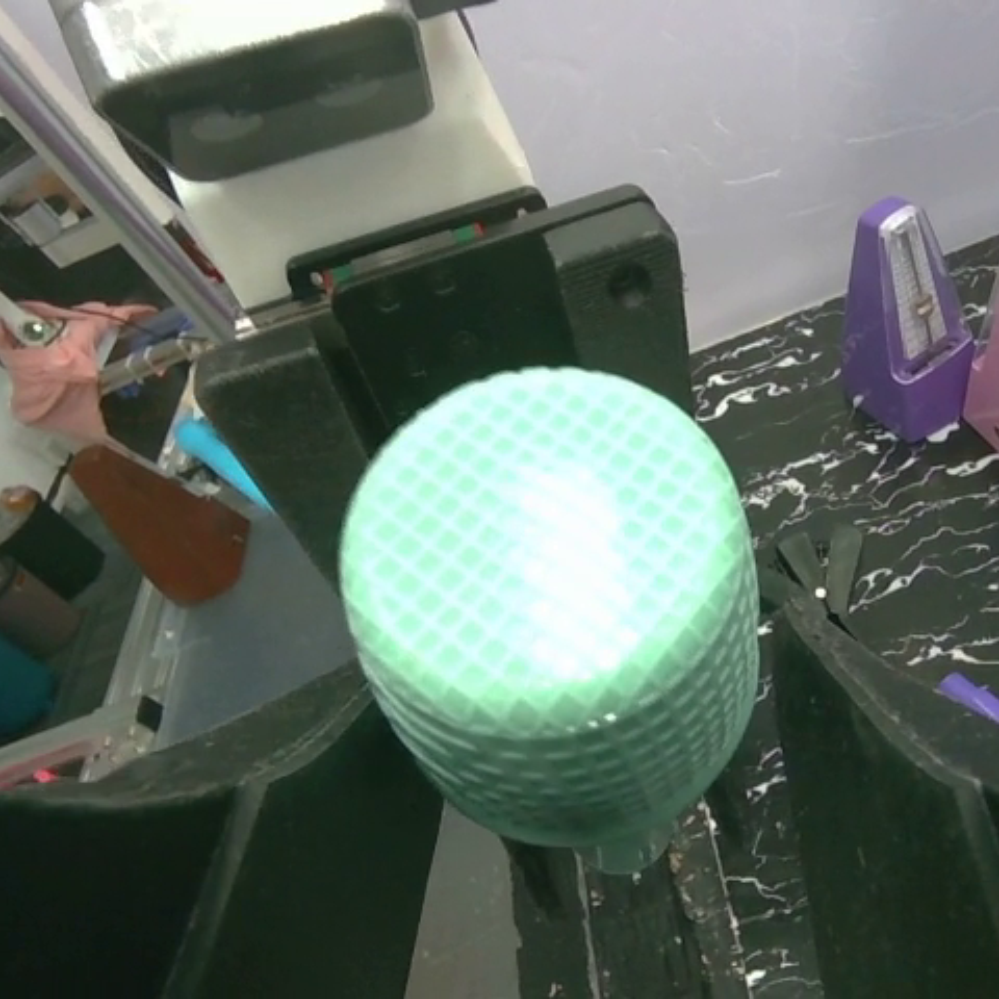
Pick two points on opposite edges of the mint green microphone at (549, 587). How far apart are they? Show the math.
Real size ~ 4.9 cm
Endpoints: (549, 371), (549, 846)
Apparent size = 846 - 371 = 475 px
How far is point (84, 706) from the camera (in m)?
2.03
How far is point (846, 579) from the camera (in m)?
0.66
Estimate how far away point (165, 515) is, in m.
0.88
